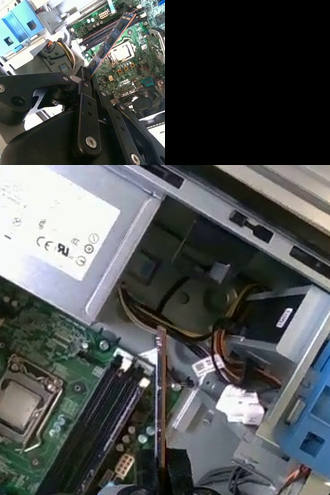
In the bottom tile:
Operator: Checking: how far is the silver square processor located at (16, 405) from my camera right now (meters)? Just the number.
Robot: 0.354
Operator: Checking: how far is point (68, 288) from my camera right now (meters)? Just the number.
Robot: 0.221
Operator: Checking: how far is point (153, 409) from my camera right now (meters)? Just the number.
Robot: 0.375
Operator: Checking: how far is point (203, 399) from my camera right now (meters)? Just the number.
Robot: 0.380
